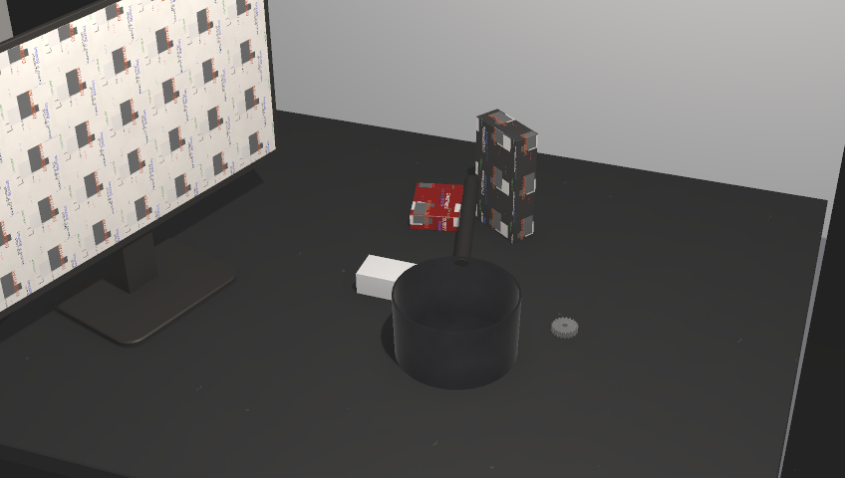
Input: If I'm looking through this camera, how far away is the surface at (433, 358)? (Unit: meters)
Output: 1.70 m
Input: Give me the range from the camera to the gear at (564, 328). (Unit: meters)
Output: 1.82 m
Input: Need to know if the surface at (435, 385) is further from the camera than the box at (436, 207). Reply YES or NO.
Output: NO
